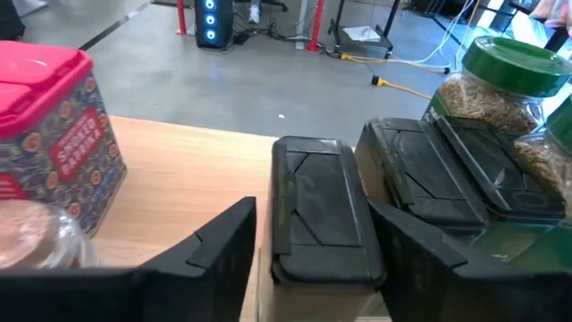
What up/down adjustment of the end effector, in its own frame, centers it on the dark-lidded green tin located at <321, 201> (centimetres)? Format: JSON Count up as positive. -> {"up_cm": 1.3}
